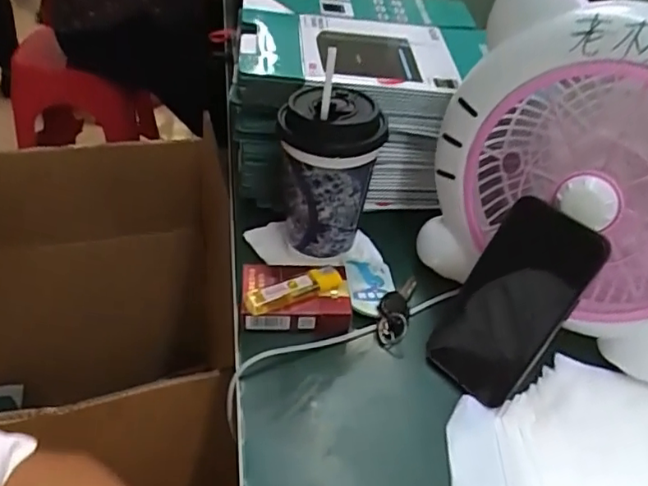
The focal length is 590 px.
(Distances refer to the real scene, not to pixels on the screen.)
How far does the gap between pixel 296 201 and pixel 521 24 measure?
0.713 ft

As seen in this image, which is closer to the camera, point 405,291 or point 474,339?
point 474,339

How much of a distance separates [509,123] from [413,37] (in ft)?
0.418

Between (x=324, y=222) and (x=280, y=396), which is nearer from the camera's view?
(x=280, y=396)

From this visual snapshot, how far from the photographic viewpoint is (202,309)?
1.031 metres

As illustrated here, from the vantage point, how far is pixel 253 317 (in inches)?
18.09

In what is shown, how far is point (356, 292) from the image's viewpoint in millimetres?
489

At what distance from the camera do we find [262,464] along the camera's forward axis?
0.394 meters

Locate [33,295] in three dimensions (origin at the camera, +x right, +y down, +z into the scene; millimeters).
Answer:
(-472, 86, 959)

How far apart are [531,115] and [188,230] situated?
54.7 centimetres

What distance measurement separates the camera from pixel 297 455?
400 mm

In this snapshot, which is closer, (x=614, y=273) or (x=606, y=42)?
(x=606, y=42)

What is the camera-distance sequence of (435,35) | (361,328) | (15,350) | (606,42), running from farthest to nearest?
1. (15,350)
2. (435,35)
3. (361,328)
4. (606,42)

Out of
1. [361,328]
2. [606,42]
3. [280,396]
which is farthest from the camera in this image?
[361,328]

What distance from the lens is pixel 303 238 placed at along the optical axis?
0.503 meters

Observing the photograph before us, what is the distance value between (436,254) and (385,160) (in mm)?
98

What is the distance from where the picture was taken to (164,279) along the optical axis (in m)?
0.977

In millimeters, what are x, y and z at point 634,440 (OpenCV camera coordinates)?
(220, 140, 419)

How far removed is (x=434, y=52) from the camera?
1.904ft

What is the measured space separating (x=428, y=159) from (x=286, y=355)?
226mm

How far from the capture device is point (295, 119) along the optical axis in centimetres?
45.2

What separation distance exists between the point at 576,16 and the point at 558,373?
0.256 m

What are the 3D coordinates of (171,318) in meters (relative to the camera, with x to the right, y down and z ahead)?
(-0.271, 0.135, 1.047)
